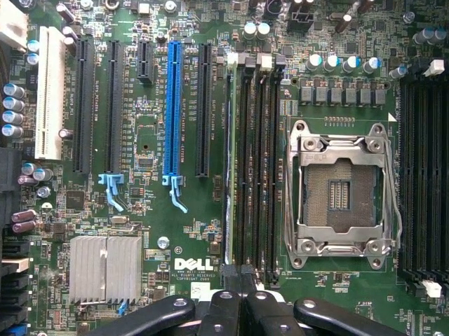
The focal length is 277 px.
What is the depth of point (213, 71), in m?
0.194
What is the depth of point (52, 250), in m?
0.189
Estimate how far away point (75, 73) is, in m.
0.191
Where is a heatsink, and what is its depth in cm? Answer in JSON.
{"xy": [104, 269], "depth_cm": 18.2}
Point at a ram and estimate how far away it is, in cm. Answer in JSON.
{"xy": [228, 174], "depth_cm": 18.9}
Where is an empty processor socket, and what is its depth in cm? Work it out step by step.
Position in the image: (341, 192)
Endpoints: (337, 256), (342, 136)
Apparent size = √((342 − 337)² + (256 − 136)²) = 120 px
Physical size ≈ 8.4 cm
Depth = focal length × physical size ÷ apparent size = 277 × 8.4 ÷ 120 = 19.4 cm
